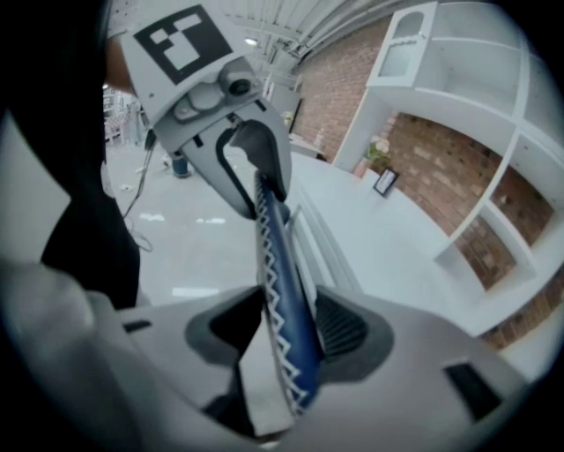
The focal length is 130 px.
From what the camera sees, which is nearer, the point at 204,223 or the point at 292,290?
the point at 292,290

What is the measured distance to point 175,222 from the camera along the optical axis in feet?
3.14

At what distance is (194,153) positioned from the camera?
0.09m

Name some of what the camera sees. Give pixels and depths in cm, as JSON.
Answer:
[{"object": "rail", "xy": [274, 256], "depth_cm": 8.4}]

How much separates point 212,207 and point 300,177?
1119 mm

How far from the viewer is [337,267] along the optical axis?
223mm

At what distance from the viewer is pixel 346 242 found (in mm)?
243

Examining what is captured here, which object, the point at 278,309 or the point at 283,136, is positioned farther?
the point at 283,136

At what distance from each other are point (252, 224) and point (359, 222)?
3.471 feet

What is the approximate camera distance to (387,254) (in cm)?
25.2

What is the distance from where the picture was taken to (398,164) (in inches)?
24.64

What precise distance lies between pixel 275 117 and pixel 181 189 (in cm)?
166.8

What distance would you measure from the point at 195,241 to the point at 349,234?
106.5cm

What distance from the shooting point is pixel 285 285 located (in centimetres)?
7.1

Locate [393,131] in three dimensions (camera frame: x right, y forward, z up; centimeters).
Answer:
(70.4, 61.8, 60.1)

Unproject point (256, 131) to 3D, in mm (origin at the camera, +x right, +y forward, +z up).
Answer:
(-33, 124, 99)

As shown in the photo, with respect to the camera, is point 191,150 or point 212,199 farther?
point 212,199

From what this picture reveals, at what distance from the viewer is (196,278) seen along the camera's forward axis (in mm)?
721
